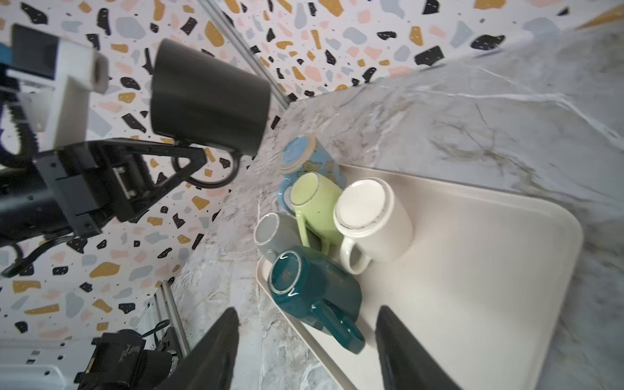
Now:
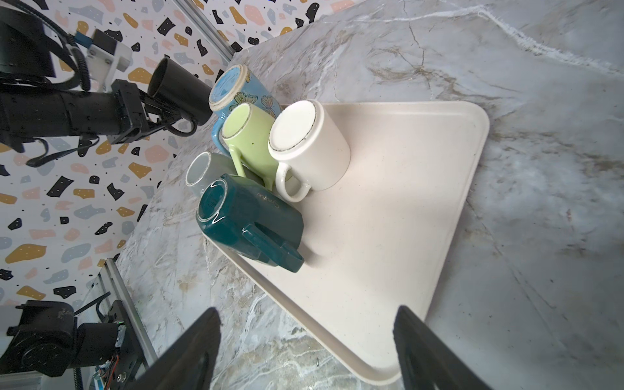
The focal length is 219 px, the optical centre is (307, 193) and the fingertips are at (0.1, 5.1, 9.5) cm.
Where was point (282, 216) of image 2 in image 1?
[344, 290]
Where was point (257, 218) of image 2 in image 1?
[324, 294]
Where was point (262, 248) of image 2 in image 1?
[327, 325]
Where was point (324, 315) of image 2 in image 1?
out of view
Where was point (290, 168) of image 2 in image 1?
[355, 244]
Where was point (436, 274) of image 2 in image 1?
out of view
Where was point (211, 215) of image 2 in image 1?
[285, 289]
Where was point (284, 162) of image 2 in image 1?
[350, 238]
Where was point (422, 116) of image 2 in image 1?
[499, 206]
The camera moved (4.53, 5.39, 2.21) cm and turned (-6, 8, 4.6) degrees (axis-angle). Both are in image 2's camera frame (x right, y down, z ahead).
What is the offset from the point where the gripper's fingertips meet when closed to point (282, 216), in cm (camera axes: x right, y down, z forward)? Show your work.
In image 1: (344, 290)
Lens distortion: small, but non-square pixels can throw off triangulation
Depth by eye ≈ 26.2 cm
Right of the camera ≈ -3.0 cm
Down from the camera ≈ 2.5 cm
From the fingertips = (right, down, depth) - fingertips = (-3.0, 2.5, 26.2) - (0.1, 5.1, 9.5) = (-3.1, -2.6, 16.7) cm
Between the fingers? no
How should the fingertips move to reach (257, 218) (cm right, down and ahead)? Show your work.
In image 1: (324, 294)
Lens distortion: small, but non-square pixels can throw off triangulation
Depth by eye ≈ 23.1 cm
Right of the camera ≈ -5.3 cm
Down from the camera ≈ 2.4 cm
From the fingertips = (right, down, depth) - fingertips = (-5.3, 2.4, 23.1) - (0.1, 5.1, 9.5) = (-5.4, -2.7, 13.6) cm
Between the fingers? no
